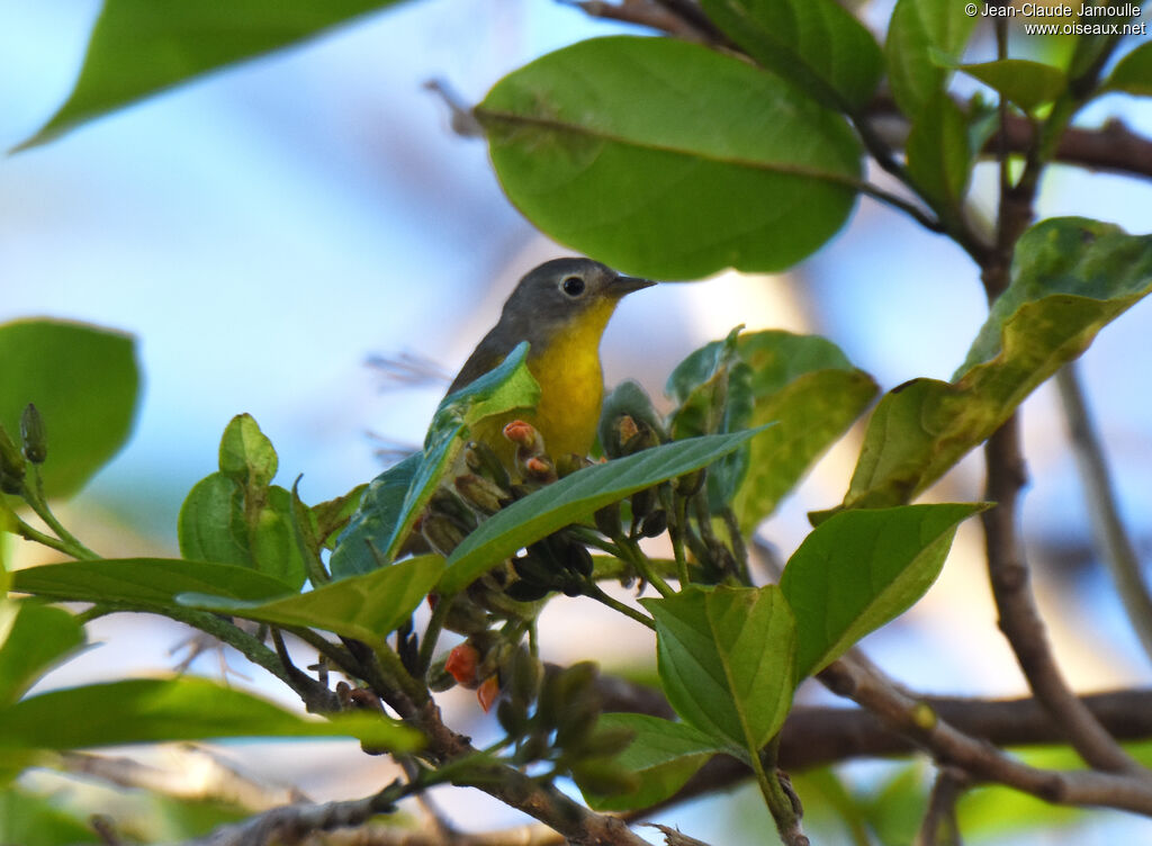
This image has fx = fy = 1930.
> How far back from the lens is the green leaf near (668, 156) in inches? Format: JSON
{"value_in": 18}
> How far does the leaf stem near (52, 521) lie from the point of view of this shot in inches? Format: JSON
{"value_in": 14}
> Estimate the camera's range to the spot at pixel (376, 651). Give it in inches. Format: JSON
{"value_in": 13}
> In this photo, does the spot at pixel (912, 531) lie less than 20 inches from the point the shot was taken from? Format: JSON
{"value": true}
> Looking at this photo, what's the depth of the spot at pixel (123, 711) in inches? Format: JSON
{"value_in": 12}
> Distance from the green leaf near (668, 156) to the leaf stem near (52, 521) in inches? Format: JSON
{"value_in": 7}
